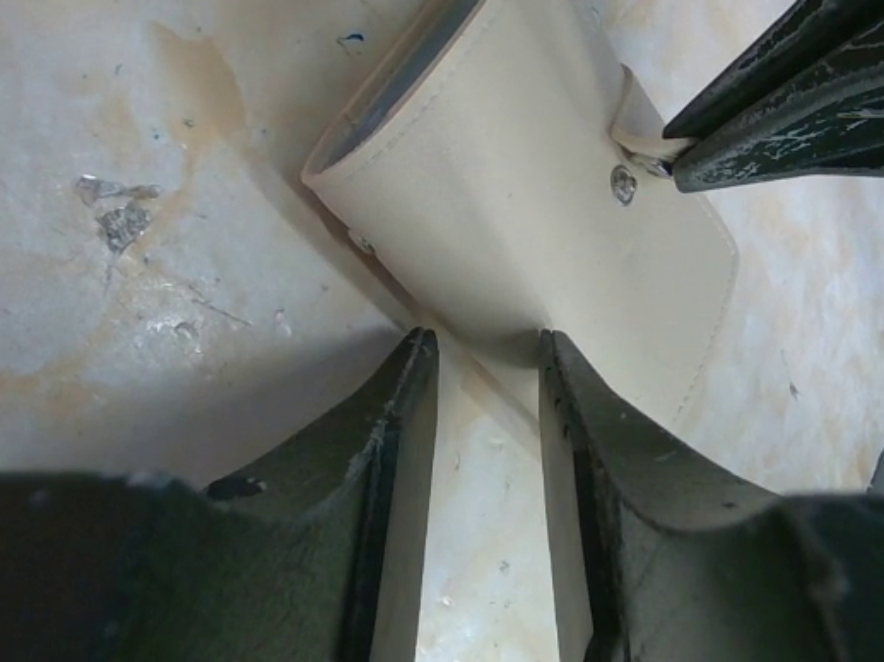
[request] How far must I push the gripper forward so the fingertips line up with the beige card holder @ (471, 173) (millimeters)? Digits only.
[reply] 14
